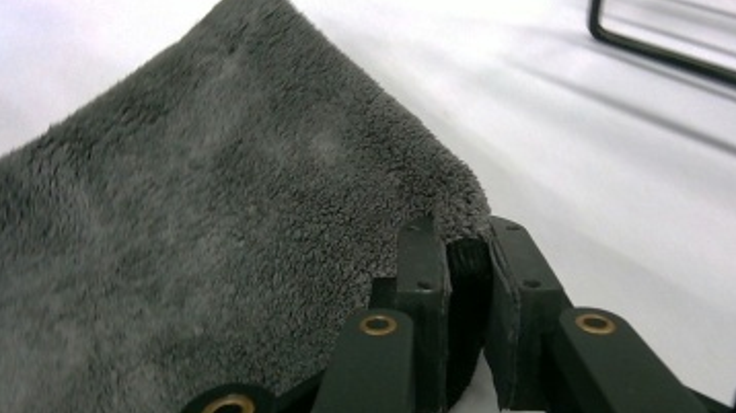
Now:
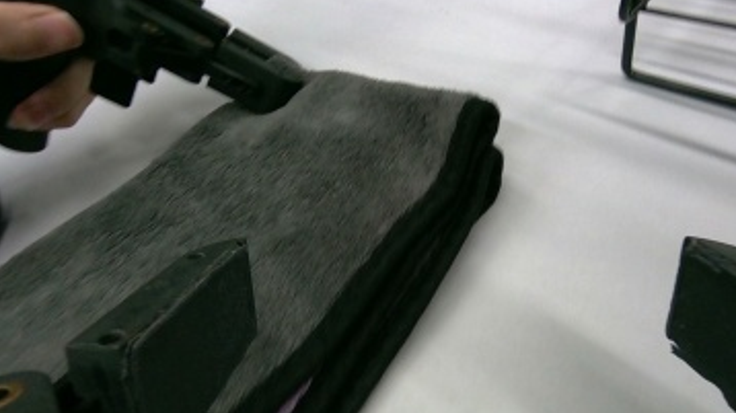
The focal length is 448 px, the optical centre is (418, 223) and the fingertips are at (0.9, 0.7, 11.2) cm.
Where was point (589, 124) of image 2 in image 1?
[550, 95]
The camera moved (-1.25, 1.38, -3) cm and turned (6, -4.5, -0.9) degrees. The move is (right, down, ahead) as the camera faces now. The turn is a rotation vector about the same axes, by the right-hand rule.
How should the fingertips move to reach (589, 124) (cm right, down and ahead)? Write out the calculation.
Match in image 1: (550, 95)
Lens distortion: small
Without the rotation = (550, 95) rotated by (-6, 4.5, 0.9) degrees = (587, 144)
Parallax in y = 144 - 124 = 20 px
Pixels from centre = 144 - 223 = -79 px
Depth = (focal length * move down - pixels from centre * move ahead) / parallax = (448 * 1.38 - (-79) * (-3)) / 20 = (618.24 - 237) / 20 = 381.24 / 20 = 19.1 cm
Right of the camera = (x - centre x) * depth / focal length = (589 - 418) * 19.1 / 448 = 7.3 cm
Down from the camera = (y - centre y) * depth / focal length = (124 - 223) * 19.1 / 448 = -4.2 cm
From the fingertips = (right, down, depth) - fingertips = (7.3, -4.2, 19.1) - (0.9, 0.7, 11.2) = (6.4, -4.9, 7.9) cm
Is that point where the fingertips would close? no
